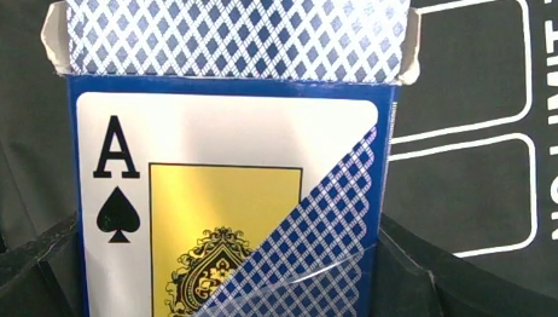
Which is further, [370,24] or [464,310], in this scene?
[370,24]

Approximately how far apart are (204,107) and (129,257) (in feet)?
0.119

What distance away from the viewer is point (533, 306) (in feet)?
0.252

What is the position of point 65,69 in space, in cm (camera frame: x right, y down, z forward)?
(-4.2, -1.7, 9.8)

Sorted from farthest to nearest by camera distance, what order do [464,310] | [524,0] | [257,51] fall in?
[524,0]
[257,51]
[464,310]

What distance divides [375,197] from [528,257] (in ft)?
0.869

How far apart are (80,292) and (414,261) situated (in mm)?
73

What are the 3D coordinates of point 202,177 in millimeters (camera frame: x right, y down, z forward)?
(-16, 4, 106)

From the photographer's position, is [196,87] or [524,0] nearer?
[196,87]

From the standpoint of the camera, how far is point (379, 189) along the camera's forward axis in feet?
0.358

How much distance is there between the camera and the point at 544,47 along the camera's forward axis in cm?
29.7

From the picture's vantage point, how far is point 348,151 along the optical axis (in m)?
0.106

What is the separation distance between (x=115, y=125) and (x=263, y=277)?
4.5 cm

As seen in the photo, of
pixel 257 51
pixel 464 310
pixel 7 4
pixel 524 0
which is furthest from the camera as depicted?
pixel 524 0

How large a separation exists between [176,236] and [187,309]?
0.68 inches

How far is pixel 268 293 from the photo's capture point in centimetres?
11.4

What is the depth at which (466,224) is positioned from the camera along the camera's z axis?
1.062 ft

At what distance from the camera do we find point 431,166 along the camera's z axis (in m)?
0.311

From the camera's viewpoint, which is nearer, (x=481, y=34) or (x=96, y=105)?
(x=96, y=105)

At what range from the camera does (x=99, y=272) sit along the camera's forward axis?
0.110 meters

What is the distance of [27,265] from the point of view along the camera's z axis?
0.311 ft

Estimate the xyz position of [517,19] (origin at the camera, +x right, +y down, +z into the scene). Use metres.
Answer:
(0.128, -0.075, 0.291)

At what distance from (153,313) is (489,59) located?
248 millimetres
